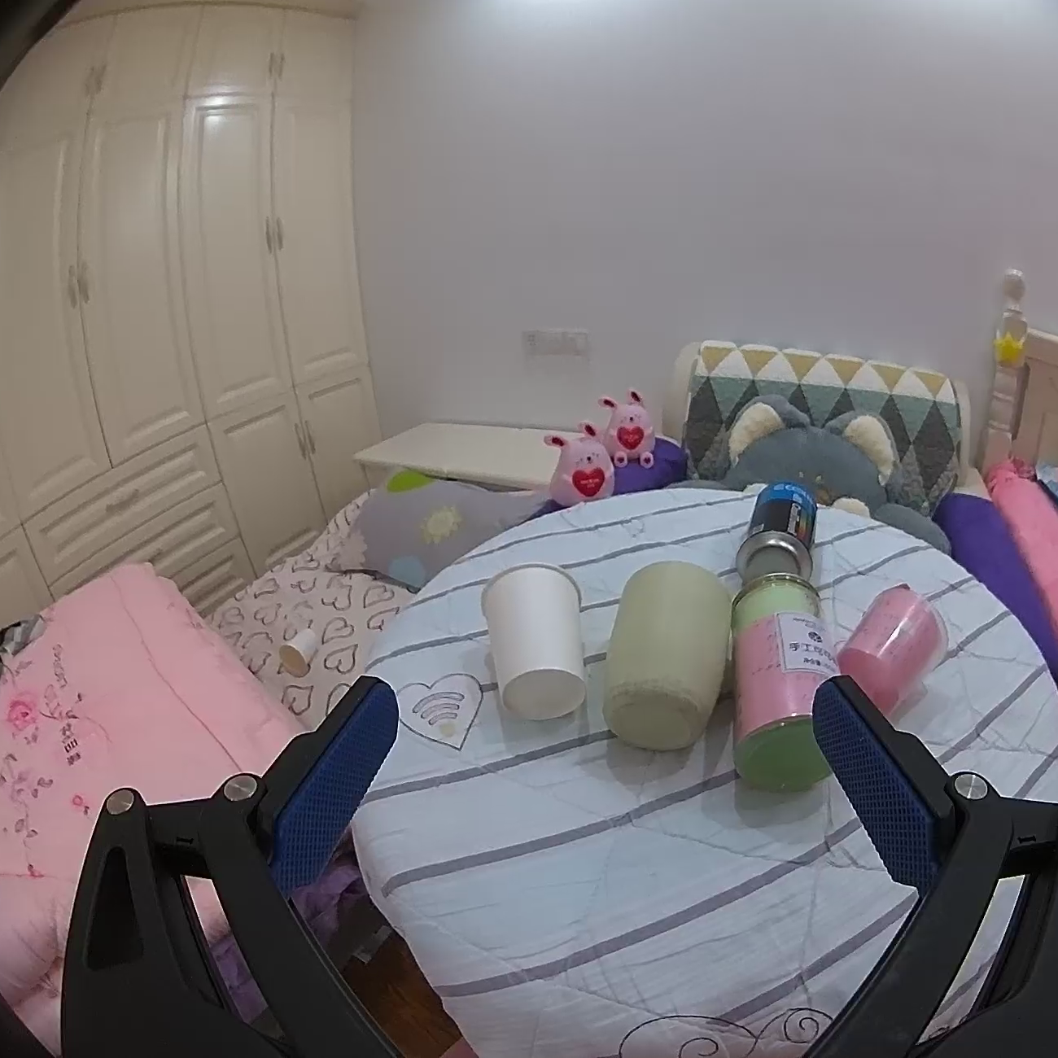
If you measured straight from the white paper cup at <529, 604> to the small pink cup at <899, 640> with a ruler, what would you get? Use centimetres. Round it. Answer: 24 centimetres
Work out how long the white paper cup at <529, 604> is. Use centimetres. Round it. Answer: 10 centimetres
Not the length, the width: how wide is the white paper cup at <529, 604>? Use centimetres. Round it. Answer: 6 centimetres
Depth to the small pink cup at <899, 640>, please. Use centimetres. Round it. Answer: 27 centimetres
